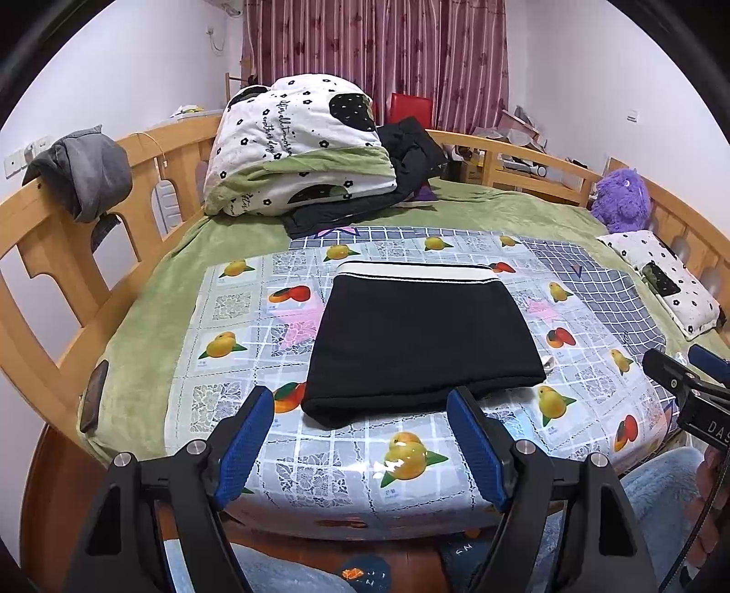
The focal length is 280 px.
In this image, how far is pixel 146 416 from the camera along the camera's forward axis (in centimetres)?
31.1

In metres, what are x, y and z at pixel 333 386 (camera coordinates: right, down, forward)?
(-0.033, 0.085, 0.336)

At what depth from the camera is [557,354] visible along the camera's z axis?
424 millimetres

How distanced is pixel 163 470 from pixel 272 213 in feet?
2.878

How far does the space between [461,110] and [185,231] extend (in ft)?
8.125

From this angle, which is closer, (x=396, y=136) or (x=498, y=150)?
(x=396, y=136)

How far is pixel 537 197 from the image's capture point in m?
1.153

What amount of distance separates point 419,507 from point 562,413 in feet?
0.838

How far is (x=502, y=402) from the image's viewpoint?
359mm

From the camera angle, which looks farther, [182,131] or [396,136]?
[396,136]

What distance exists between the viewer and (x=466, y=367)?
0.340 meters

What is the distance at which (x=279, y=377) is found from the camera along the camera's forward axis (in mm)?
392

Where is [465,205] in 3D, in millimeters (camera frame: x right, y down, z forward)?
(400, -427, 962)

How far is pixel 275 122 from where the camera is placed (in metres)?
0.649

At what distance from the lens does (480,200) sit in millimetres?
1002

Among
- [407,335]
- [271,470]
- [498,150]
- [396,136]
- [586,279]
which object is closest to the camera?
[271,470]

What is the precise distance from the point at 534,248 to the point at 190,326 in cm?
92.5

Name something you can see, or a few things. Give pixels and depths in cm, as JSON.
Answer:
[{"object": "green-blanketed wooden-railed bed", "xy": [151, 292], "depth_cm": 53.5}, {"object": "glossy fruit-patterned plastic sheet", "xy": [411, 461], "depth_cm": 30.3}]
